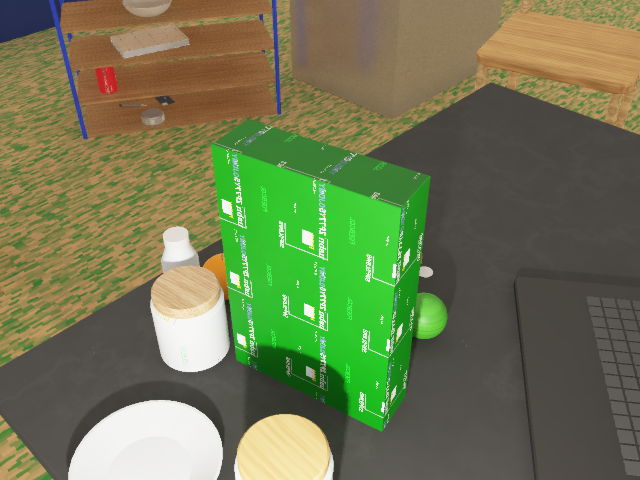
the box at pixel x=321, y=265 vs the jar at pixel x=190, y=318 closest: box
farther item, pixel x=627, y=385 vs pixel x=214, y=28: pixel x=214, y=28
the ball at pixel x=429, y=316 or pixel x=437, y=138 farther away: pixel x=437, y=138
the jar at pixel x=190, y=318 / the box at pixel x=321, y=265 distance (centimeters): 19.2
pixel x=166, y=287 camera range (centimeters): 77.5
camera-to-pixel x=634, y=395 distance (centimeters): 76.5
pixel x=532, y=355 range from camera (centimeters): 81.3
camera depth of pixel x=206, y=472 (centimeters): 68.9
